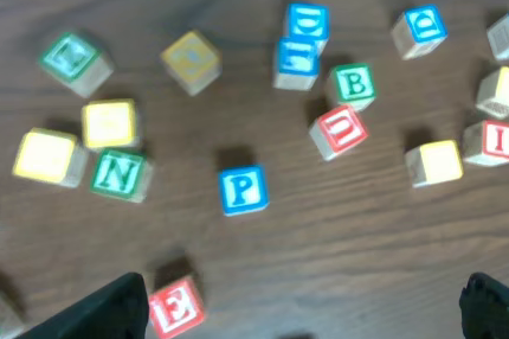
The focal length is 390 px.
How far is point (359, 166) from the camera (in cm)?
32.2
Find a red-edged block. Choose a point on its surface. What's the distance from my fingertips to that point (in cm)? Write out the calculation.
Where the fingertips would meet: pixel (297, 296), depth ≈ 9.5 cm
Red-edged block: pixel (178, 314), depth ≈ 24.9 cm
Forward = object depth - fingertip depth = 24.9 - 9.5 = 15.4 cm
Right of the fingertips ≈ -7.9 cm
Down from the fingertips ≈ 6.7 cm
Total distance = √(forward² + right² + down²) = √(15.4² + (-7.9)² + 6.7²) = 18.6 cm
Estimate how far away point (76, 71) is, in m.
0.267
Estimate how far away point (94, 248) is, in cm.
27.6
